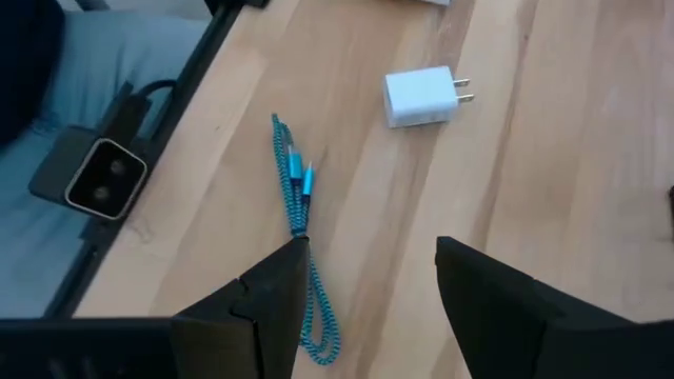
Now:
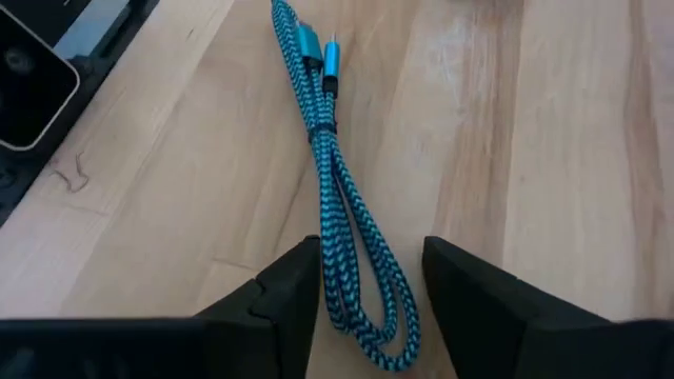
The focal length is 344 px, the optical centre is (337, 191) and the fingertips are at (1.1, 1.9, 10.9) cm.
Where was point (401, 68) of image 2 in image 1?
[352, 181]
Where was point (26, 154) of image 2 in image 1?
[115, 220]
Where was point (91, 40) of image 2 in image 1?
[146, 125]
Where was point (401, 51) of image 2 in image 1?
[354, 166]
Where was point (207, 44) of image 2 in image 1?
[228, 141]
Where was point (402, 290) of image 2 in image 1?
[333, 326]
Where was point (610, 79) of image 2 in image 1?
[471, 204]
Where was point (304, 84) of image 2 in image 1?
[290, 195]
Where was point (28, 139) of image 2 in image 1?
[117, 211]
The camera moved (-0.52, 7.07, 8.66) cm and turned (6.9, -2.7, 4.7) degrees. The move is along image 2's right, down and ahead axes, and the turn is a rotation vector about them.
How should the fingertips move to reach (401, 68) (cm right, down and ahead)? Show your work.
In image 1: (352, 181)
Lens distortion: small
Without the rotation = (352, 181) rotated by (-6.9, 2.7, -4.7) degrees = (369, 221)
Disparity in y = 221 - 68 = 153 px
Pixels from centre = 221 - 191 = 30 px
Depth = (focal length * move down - pixels from centre * move ahead) / disparity = (344 * 7.07 - 30 * 8.66) / 153 = (2432.08 - 259.8) / 153 = 2172.28 / 153 = 14.2 cm
Right of the camera = (x - centre x) * depth / focal length = (401 - 337) * 14.2 / 344 = 2.6 cm
Down from the camera = (y - centre y) * depth / focal length = (68 - 191) * 14.2 / 344 = -5.1 cm
Offset = (right, down, depth) - fingertips = (2.6, -5.1, 14.2) - (1.1, 1.9, 10.9) = (1.5, -7.0, 3.3) cm
Between the fingers? no
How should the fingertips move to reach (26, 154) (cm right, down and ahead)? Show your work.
In image 1: (115, 220)
Lens distortion: small
Without the rotation = (115, 220) rotated by (-6.9, 2.7, -4.7) degrees = (138, 278)
Disparity in y = 278 - 154 = 124 px
Pixels from centre = 278 - 191 = 87 px
Depth = (focal length * move down - pixels from centre * move ahead) / disparity = (344 * 7.07 - 87 * 8.66) / 124 = (2432.08 - 753.42) / 124 = 1678.66 / 124 = 13.5 cm
Right of the camera ~ -12.4 cm
Down from the camera ~ -1.5 cm
Offset = (right, down, depth) - fingertips = (-12.4, -1.5, 13.5) - (1.1, 1.9, 10.9) = (-13.5, -3.4, 2.6) cm
Between the fingers? no
